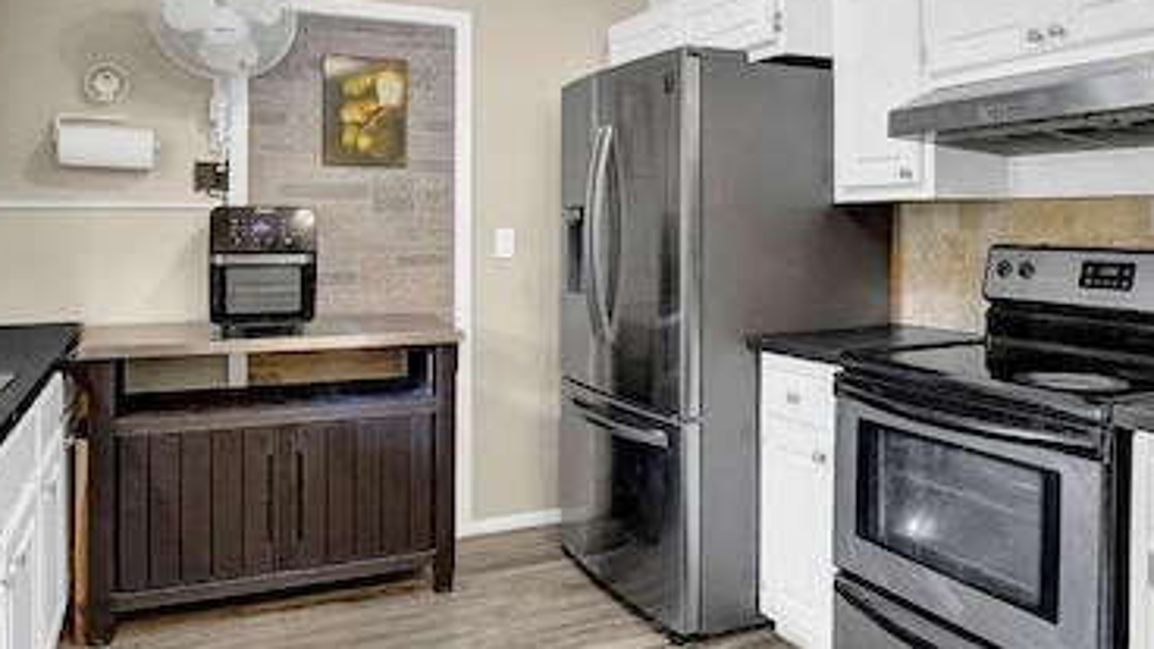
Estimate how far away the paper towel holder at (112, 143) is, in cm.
314.5
